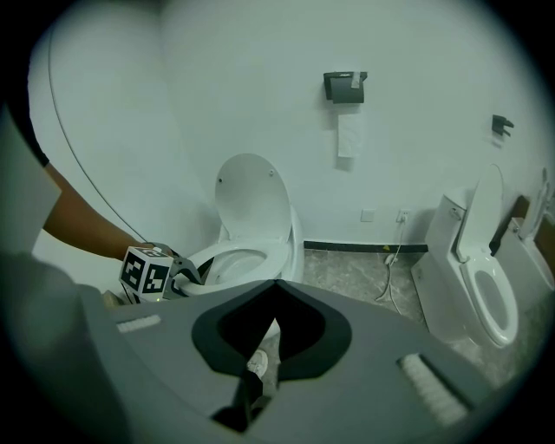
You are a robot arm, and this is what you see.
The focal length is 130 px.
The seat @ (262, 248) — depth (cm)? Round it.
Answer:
The depth is 59 centimetres.
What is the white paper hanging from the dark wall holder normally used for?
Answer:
It is normally used for wiping yourself clean after using the toilet.
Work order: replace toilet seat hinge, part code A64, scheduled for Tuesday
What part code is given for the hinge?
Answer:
A64
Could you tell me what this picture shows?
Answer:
A gripper's view of a white-walled room with white toilets with raised lids, a dark paper holder on the wall, and an arm at the left beside a cube with black-and-white markers.
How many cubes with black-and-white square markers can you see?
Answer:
One
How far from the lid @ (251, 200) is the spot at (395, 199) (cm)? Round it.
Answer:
Just about 81 centimetres.
